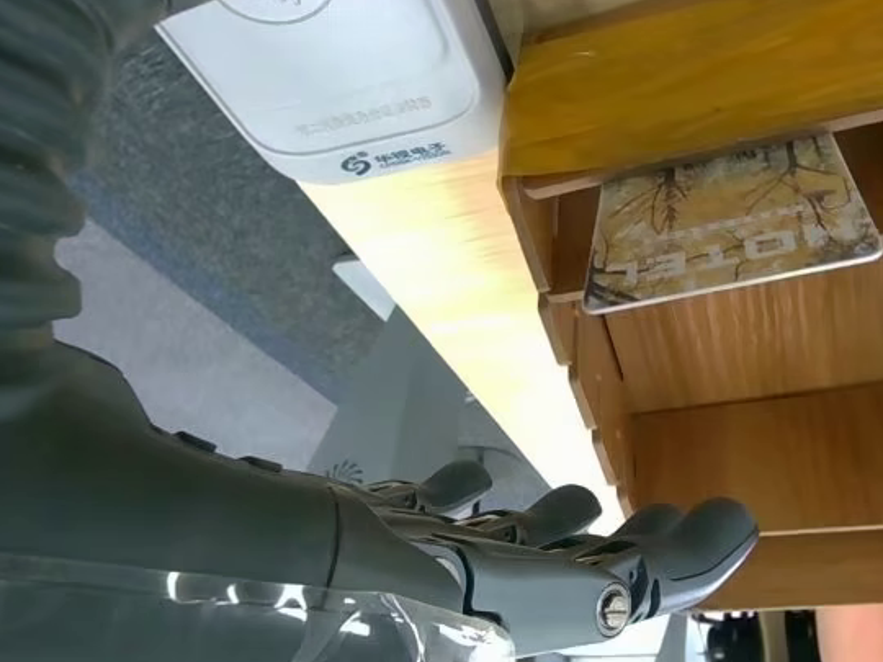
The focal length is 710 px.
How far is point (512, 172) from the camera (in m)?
0.177
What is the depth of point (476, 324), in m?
0.347
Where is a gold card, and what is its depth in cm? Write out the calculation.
Pixel: (754, 216)
Opposite edges: (592, 248), (858, 195)
Size in pixels = √((858 - 592)² + (248 - 195)²) = 271 px
Actual size ≈ 5.2 cm
Distance = focal length × actual size / size in pixels = 710 × 5.2 / 271 = 13.6 cm
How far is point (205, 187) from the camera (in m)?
1.325
